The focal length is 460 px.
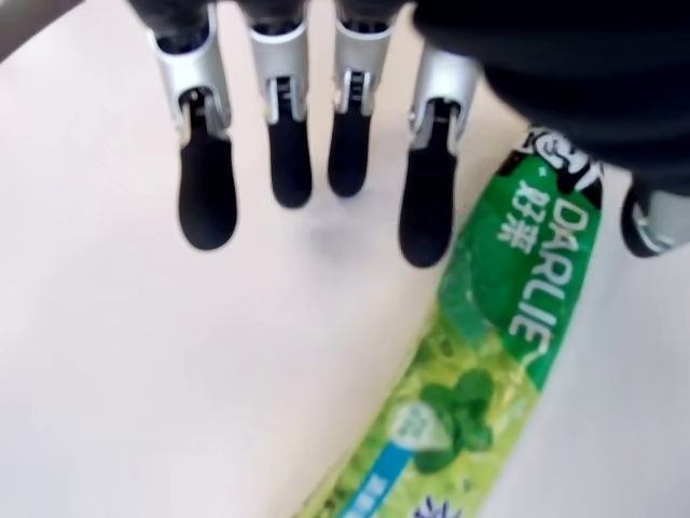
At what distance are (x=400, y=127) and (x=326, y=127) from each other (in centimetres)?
3.0

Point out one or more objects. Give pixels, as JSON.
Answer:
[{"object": "tube", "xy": [485, 324]}]

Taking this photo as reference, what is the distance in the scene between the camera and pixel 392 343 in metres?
0.140

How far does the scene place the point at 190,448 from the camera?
0.134m

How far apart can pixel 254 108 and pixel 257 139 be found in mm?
18

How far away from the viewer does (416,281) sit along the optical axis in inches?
5.74

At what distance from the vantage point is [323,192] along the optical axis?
0.160m

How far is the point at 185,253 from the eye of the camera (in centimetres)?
15.8

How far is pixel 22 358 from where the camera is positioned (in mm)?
153

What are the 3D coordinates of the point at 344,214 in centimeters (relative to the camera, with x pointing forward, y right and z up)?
(15.5, 0.1, 1.6)

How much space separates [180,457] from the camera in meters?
0.133

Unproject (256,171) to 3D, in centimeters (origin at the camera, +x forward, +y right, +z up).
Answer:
(16.9, -3.3, 3.5)

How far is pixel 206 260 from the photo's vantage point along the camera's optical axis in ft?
0.507
